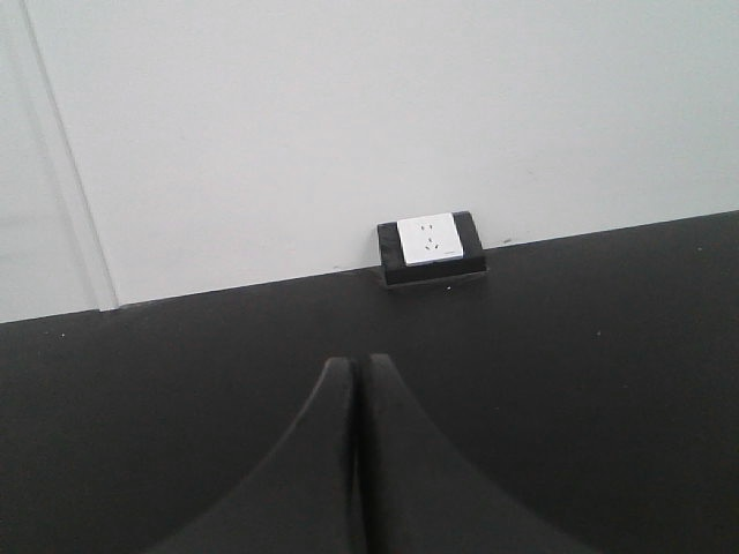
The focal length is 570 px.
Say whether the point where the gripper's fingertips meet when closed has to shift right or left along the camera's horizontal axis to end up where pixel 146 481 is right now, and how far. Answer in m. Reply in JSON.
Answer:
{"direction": "left", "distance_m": 0.178}

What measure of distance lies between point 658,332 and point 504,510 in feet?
1.98

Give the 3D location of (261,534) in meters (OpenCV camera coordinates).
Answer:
(-0.010, 0.030, 0.059)

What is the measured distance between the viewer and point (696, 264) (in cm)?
73.1

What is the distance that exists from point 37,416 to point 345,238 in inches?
18.33

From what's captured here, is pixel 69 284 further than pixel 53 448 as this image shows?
Yes

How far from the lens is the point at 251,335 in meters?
0.72

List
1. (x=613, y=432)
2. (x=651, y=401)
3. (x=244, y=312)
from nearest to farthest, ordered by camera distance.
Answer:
(x=613, y=432), (x=651, y=401), (x=244, y=312)

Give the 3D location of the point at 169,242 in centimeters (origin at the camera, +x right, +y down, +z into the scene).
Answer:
(-28.6, -0.9, 86.5)

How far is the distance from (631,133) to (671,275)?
0.25 m

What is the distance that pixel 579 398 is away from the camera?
0.51 m

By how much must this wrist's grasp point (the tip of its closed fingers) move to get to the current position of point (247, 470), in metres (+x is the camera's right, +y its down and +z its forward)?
(-0.092, 0.156, 0.357)

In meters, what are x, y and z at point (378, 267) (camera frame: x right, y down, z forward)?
(0.033, 0.029, 0.890)

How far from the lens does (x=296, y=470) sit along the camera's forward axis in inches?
2.93

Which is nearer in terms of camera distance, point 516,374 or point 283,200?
point 516,374

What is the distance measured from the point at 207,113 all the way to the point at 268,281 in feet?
0.88

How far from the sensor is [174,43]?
772mm

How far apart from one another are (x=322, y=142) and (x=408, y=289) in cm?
24.7

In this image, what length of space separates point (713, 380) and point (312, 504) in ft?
1.79

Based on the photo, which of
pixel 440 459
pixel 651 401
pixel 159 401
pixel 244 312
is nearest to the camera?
pixel 440 459

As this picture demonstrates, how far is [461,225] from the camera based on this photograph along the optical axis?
848 mm

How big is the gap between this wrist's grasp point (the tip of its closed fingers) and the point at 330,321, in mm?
609

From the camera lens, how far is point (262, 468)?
2.92 inches

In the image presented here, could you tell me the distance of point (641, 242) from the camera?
32.68 inches

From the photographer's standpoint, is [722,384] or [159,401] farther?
[159,401]

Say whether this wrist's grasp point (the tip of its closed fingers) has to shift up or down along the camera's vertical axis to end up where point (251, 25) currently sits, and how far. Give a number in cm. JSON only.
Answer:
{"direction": "up", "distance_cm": 33.0}

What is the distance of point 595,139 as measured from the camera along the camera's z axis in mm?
851
